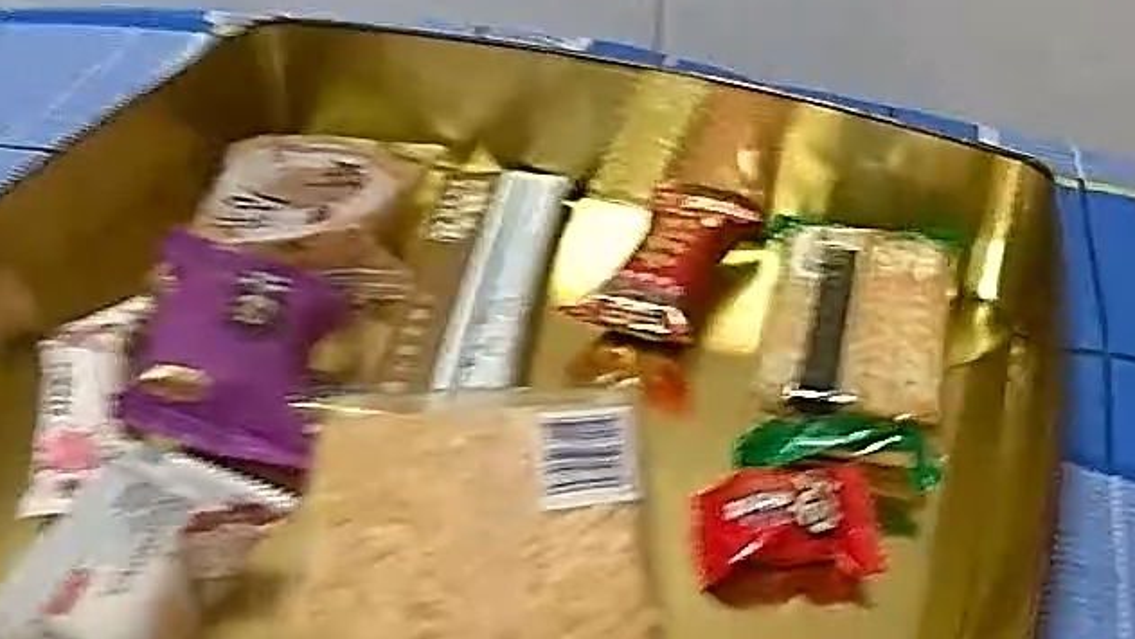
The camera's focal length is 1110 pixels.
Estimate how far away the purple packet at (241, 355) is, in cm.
29.2
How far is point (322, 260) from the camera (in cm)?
31.4
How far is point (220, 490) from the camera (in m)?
0.253
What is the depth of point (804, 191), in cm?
32.3
